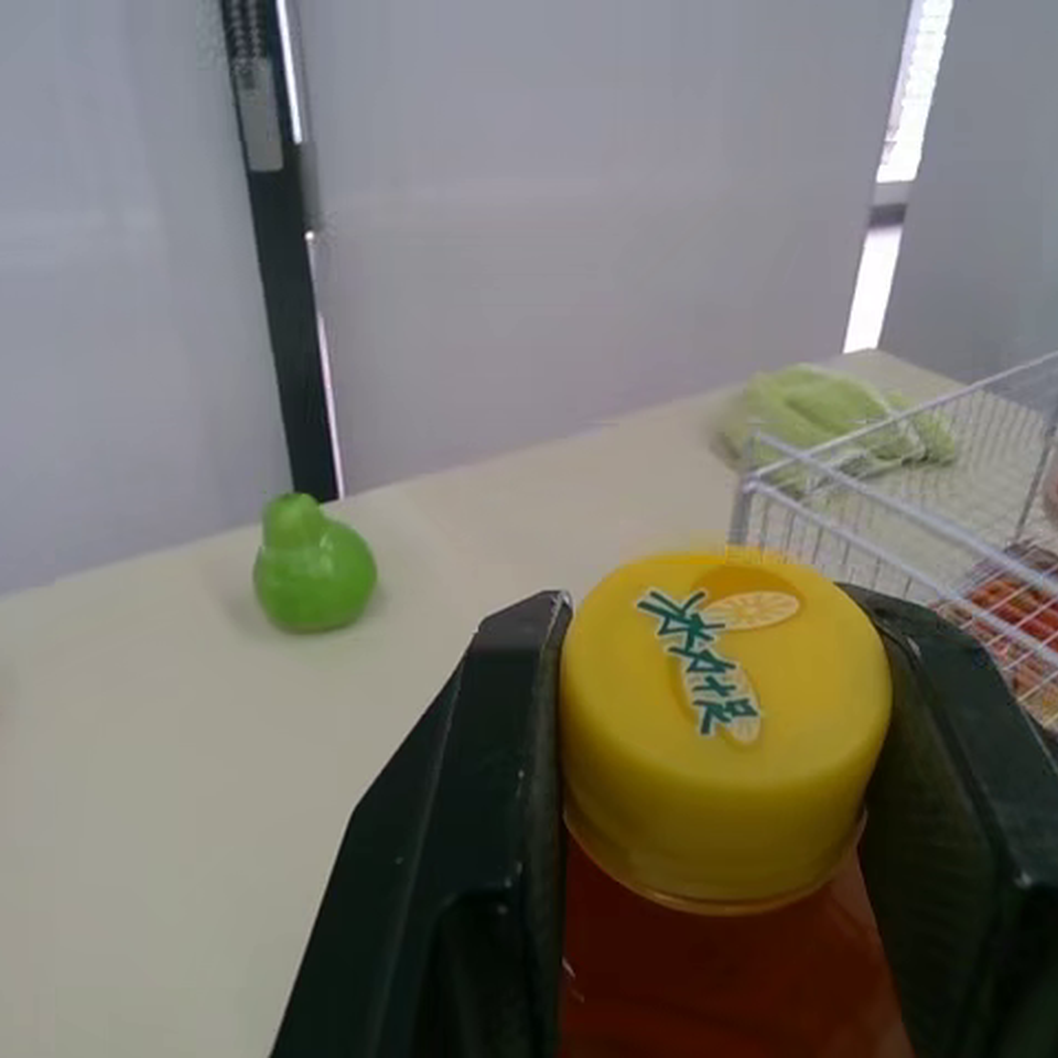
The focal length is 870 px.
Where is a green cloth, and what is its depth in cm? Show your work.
Position in the image: (807, 406)
Opposite edges: (725, 410), (951, 431)
Size in the image = sqrt((951 - 725)^2 + (431 - 410)^2) = 227 px
True size ≈ 19.8 cm
Depth = focal length * true size / size in the image = 870 * 19.8 / 227 = 75.9 cm
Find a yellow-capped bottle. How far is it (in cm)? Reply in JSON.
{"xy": [724, 677], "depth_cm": 7.8}
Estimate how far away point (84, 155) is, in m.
0.586
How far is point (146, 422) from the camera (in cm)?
69.7
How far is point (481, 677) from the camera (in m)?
0.074
